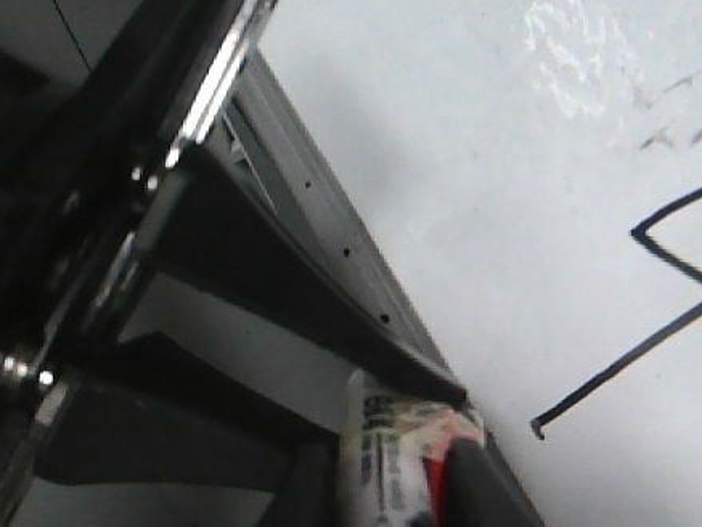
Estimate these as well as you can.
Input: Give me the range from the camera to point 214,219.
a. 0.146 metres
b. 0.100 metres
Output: a. 0.146 metres
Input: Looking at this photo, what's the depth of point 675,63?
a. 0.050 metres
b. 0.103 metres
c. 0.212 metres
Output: c. 0.212 metres
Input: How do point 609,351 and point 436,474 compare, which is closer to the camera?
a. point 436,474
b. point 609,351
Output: a. point 436,474
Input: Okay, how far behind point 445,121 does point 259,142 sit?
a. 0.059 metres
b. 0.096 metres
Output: a. 0.059 metres
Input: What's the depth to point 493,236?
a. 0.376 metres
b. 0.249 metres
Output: b. 0.249 metres
